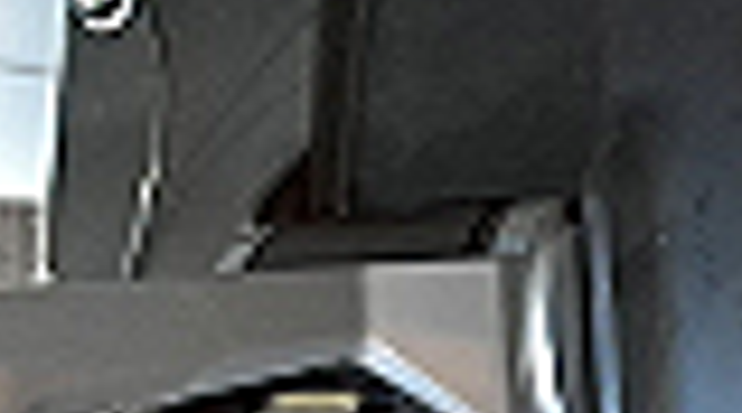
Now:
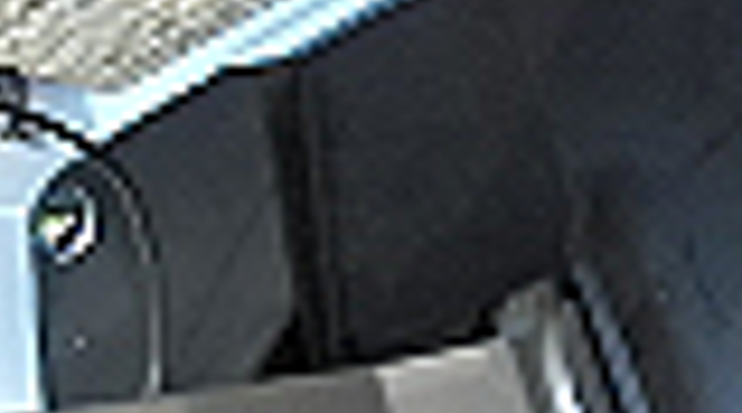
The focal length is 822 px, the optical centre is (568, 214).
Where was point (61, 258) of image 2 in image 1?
[93, 25]
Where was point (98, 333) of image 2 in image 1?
[116, 110]
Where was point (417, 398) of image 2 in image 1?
[396, 305]
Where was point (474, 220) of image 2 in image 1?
[503, 107]
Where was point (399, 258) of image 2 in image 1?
[421, 122]
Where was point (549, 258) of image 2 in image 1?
[565, 177]
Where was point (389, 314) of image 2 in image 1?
[398, 175]
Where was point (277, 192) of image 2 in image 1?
[316, 23]
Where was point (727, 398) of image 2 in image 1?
[696, 357]
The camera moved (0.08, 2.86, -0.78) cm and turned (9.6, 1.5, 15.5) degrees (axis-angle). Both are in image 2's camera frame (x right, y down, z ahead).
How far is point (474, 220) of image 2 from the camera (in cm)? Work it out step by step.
Match in image 1: (503, 107)
Lens distortion: small
Without the rotation = (503, 107) rotated by (-9.6, -1.5, -15.5) degrees = (474, 268)
Parallax in y = 268 - 220 = 48 px
Pixels from centre = 268 - 214 = 54 px
Depth = (focal length · move down - pixels from centre · move ahead) / parallax = (822 · 2.86 - 54 · (-0.78)) / 48 = (2350.92 - (-42.12)) / 48 = 2393.04 / 48 = 49.9 cm
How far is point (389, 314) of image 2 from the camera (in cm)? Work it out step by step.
Match in image 1: (398, 175)
Lens distortion: small
Without the rotation = (398, 175) rotated by (-9.6, -1.5, -15.5) degrees = (388, 363)
Parallax in y = 363 - 314 = 49 px
Pixels from centre = 363 - 214 = 149 px
Depth = (focal length · move down - pixels from centre · move ahead) / parallax = (822 · 2.86 - 149 · (-0.78)) / 49 = (2350.92 - (-116.22)) / 49 = 2467.14 / 49 = 50.3 cm
